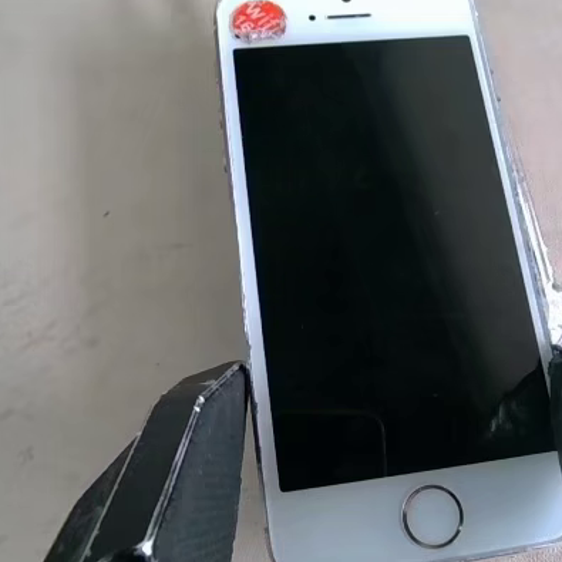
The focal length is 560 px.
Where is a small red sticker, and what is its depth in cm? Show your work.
Pixel: (256, 16)
Opposite edges: (231, 19), (285, 19)
Apparent span = 285 - 231 = 54 px
True span ~ 1.1 cm
Distance = focal length * true span / apparent span = 560 * 1.1 / 54 = 11.4 cm
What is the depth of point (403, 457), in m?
0.097
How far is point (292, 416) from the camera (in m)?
0.098
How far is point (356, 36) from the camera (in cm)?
11.8
